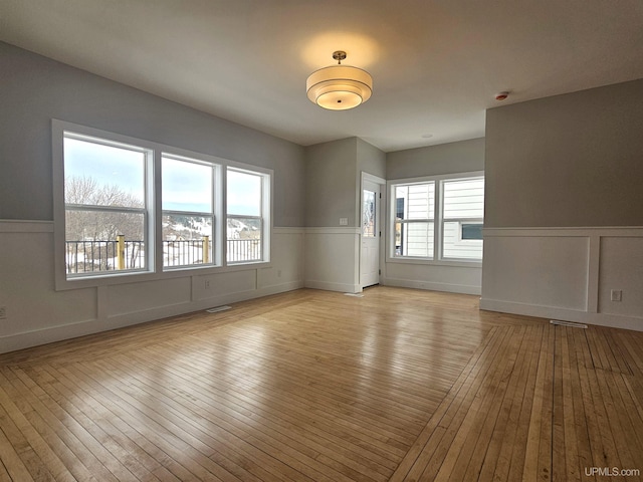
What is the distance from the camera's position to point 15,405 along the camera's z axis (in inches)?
78.6

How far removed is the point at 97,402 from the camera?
2039mm

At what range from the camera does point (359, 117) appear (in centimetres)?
468

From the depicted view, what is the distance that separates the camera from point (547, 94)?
154 inches

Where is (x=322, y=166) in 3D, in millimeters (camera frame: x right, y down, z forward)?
(10, -1478, 6082)

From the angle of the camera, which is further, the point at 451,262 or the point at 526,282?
the point at 451,262

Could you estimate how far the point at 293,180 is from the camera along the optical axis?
609 cm

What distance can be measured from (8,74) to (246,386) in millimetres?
3539

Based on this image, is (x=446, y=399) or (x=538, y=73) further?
(x=538, y=73)

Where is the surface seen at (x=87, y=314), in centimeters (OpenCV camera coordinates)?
(-256, 81, 338)

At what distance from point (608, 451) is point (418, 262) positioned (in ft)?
15.6

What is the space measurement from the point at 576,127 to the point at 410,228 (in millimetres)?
3166

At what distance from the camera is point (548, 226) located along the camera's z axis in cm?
406

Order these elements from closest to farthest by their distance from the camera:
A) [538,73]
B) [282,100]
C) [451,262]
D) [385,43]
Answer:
1. [385,43]
2. [538,73]
3. [282,100]
4. [451,262]

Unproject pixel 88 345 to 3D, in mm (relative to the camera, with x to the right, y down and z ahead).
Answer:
(-2293, 1035, 3037)

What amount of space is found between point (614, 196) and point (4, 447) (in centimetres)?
577

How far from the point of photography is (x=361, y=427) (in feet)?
5.87

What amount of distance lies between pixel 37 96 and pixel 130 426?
127 inches

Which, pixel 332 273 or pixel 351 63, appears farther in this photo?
pixel 332 273

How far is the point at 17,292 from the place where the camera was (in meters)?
2.92

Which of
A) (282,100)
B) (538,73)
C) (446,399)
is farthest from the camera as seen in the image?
(282,100)

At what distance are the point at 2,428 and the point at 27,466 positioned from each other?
1.65 feet

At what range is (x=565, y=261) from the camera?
397cm
